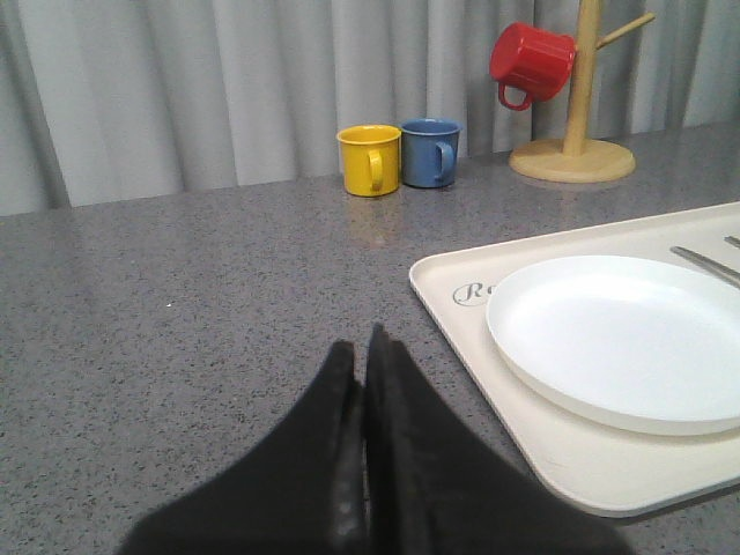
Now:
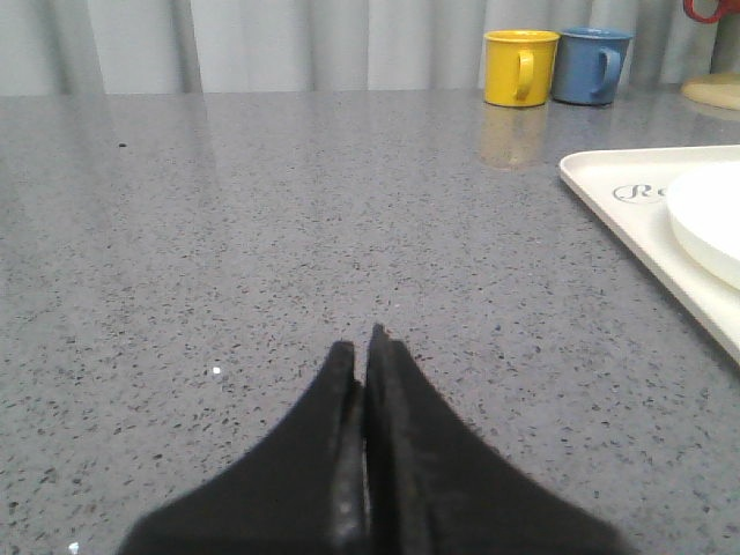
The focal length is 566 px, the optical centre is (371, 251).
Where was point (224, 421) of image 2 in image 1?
out of view
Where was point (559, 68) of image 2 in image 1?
[405, 159]
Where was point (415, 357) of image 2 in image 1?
hidden
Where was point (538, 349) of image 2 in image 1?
hidden
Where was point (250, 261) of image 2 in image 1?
[143, 430]
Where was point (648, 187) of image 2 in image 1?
[479, 286]
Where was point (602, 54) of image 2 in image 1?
[438, 148]
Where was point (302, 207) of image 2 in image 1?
[187, 352]
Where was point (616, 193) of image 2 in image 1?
[455, 296]
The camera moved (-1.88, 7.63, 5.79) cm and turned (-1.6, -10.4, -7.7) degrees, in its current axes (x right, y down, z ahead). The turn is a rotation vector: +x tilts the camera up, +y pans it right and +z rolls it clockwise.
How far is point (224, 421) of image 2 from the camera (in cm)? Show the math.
Same point in image 1: out of view, so can't triangulate
Estimated depth ≈ 20.2 cm
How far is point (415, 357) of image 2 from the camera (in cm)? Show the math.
Same point in image 1: hidden, so can't triangulate
Estimated depth ≈ 23.1 cm
